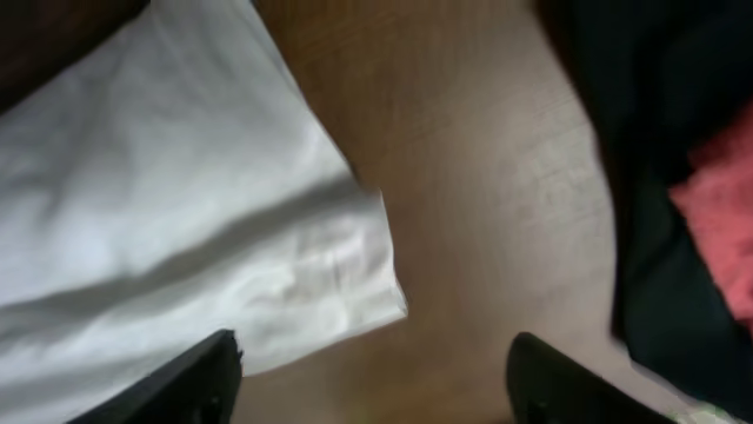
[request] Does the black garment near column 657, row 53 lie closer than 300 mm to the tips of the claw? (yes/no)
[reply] yes
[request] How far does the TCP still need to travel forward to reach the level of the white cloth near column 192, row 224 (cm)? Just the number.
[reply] 8
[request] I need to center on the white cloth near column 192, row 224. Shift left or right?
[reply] left
